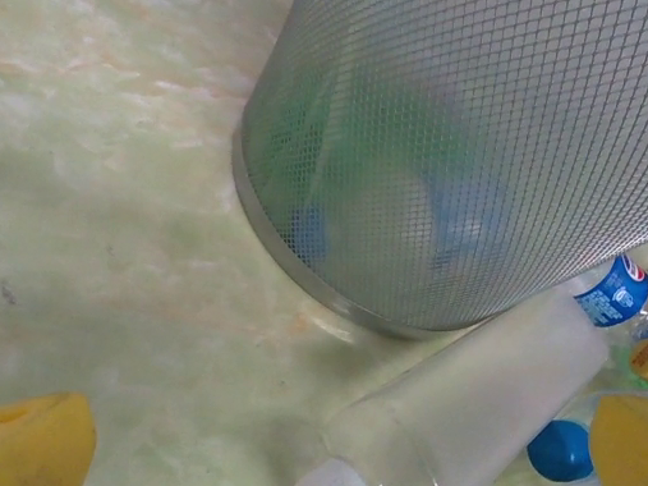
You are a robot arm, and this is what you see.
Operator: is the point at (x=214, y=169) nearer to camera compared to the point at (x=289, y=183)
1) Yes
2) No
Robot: 2)
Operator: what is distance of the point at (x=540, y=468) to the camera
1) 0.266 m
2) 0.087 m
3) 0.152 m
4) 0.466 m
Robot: 1)
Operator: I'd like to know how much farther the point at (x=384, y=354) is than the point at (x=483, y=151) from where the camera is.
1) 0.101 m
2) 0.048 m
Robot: 1)
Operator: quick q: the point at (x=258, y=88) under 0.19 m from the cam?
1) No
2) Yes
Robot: 1)
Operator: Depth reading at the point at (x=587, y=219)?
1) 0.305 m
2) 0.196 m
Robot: 2)
